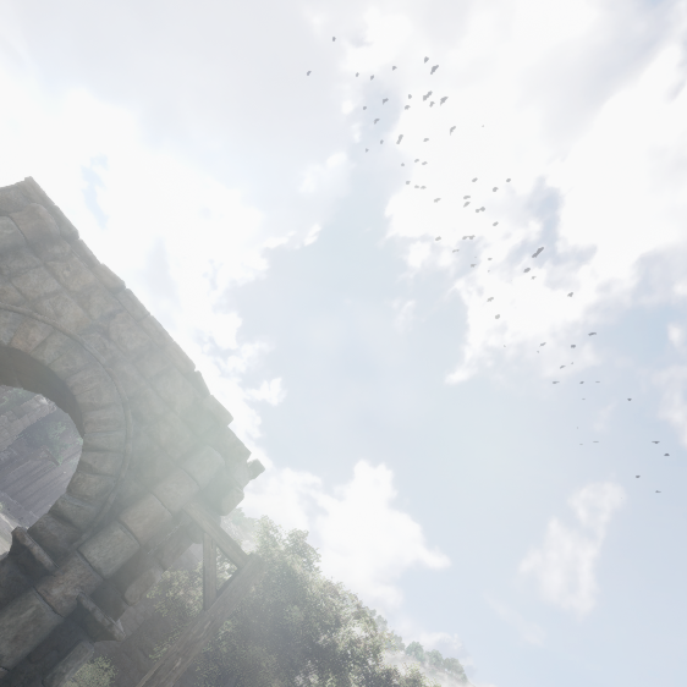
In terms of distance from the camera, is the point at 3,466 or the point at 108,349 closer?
the point at 108,349

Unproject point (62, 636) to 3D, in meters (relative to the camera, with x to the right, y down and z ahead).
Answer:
(-4.22, 4.41, 5.76)

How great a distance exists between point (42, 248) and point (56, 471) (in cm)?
6327

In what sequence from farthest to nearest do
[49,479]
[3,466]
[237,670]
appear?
[49,479] > [3,466] > [237,670]

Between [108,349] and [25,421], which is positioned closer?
[108,349]

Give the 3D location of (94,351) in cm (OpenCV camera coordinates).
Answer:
(-464, 19, 741)

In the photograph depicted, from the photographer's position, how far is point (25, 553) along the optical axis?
229 inches

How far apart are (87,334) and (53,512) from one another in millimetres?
3166

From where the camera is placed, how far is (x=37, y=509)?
62.5 m

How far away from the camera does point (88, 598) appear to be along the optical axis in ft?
19.2

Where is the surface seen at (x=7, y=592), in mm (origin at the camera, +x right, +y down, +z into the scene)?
(-4912, 3656, 5668)

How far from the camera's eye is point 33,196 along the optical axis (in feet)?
26.4

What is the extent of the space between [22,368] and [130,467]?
2.90 meters

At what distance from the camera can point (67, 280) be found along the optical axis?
7.77 metres

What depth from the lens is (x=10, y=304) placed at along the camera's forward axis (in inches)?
277

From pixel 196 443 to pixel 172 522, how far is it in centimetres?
148

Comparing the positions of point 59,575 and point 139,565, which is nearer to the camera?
point 59,575

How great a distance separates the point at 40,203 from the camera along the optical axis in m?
8.07

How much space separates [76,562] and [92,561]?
212 millimetres

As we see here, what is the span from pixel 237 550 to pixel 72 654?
9.48 ft

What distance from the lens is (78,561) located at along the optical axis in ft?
19.6

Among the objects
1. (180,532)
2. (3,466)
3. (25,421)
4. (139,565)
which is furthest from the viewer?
(3,466)

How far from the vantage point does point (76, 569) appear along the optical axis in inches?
232
